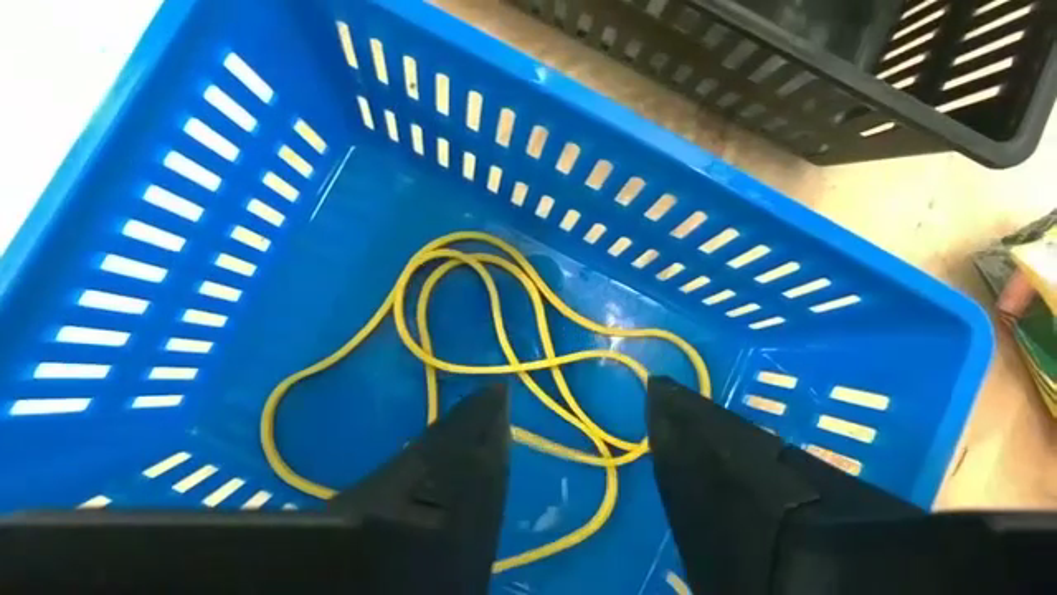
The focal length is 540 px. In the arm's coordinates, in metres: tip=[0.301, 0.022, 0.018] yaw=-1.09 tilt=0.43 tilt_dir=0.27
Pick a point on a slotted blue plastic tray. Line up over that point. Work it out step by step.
Slotted blue plastic tray: pixel (317, 133)
Where the gripper would land: (561, 385)
Error right in the picture ~ -0.060 m
Error up in the picture ~ 0.062 m
Picture right, in the arm's axes = (cos(yaw), sin(yaw)) = (cos(-1.09), sin(-1.09)) = (0.462, -0.887)
Picture up, in the arm's axes = (-sin(yaw), cos(yaw)) = (0.887, 0.462)
Move = error right * picture right + error up * picture up = -0.060 * (0.462, -0.887) + 0.062 * (0.887, 0.462) = (0.027, 0.082) m
Target = tip + move = (0.301, 0.022) + (0.027, 0.082) = (0.328, 0.104) m
Distance to move = sqrt(0.027**2 + 0.082**2) = 0.086 m
Lined up to begin with (within 0.02 m)? 0.086 >= 0.02, so no
